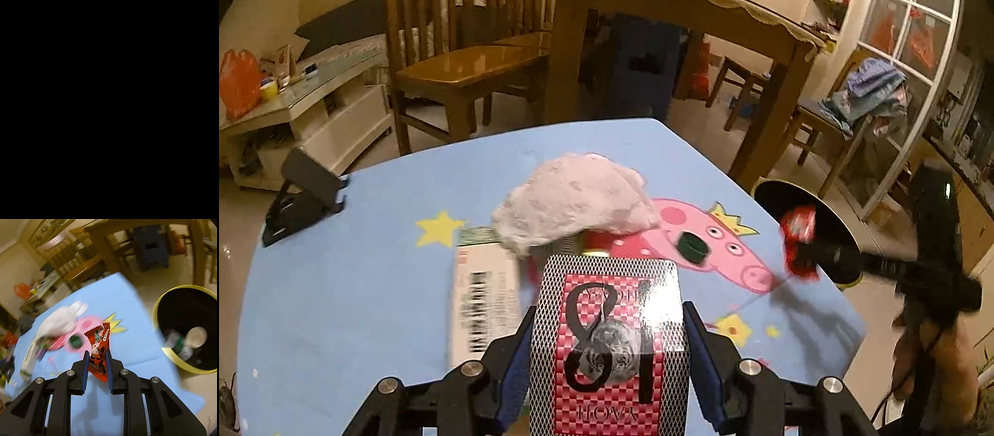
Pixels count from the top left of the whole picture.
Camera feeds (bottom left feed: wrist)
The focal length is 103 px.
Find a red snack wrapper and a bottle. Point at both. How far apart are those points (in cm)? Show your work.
Red snack wrapper: at (100, 346), depth ≈ 11.3 cm
Bottle: at (177, 342), depth ≈ 24.0 cm
Offset in the image plane ≈ 24.3 cm
Depth offset = 24.0 - 11.3 = 12.7 cm
Total distance = √(offset in the image plane² + depth offset²) = √(24.3² + 12.7²) = 27.4 cm
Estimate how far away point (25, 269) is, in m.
2.553
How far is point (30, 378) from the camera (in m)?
0.233
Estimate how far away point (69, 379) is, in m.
0.068
